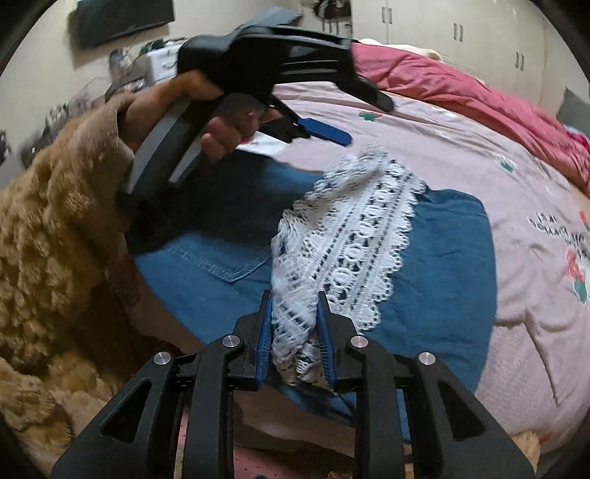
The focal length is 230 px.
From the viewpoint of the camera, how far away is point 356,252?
149 mm

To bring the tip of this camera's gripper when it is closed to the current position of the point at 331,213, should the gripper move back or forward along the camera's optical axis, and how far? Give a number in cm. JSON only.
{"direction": "forward", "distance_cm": 3.9}

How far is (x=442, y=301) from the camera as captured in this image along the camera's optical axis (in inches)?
5.07

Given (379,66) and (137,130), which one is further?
(379,66)

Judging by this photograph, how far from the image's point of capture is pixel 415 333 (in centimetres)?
12.1

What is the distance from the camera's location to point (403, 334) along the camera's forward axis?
123mm

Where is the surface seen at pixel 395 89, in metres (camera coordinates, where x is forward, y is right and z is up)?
(0.614, 0.368, 0.549)

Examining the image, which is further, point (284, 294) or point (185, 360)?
point (284, 294)

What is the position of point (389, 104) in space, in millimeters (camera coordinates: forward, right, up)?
(150, 80, 114)

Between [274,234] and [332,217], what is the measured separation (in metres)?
0.05

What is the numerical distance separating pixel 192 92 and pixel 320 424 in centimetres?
25.1

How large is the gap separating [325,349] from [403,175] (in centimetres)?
17.1

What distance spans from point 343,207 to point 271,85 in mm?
110

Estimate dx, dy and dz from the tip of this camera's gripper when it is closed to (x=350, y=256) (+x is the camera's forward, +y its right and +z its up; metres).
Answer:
(0.018, 0.037, 0.027)

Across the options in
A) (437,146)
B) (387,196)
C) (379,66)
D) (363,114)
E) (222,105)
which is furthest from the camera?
(379,66)

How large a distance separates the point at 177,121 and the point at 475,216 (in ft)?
0.86

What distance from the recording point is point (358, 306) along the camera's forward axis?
132 millimetres

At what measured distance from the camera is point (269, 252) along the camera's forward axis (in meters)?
0.17

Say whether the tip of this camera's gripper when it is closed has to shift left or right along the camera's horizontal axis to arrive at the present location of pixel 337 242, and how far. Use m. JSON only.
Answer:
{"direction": "right", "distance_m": 0.030}

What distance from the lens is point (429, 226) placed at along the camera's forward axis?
0.17 meters

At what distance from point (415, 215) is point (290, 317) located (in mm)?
132

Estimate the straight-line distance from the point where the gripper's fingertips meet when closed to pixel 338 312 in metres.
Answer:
0.03

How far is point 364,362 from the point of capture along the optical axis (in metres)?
0.07

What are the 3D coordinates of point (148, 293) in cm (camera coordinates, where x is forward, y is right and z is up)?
(18.9, -14.5, -5.1)

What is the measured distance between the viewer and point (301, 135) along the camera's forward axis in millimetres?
229

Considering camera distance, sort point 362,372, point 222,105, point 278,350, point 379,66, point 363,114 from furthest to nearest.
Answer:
1. point 379,66
2. point 363,114
3. point 222,105
4. point 278,350
5. point 362,372

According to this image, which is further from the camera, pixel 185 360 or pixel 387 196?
pixel 387 196
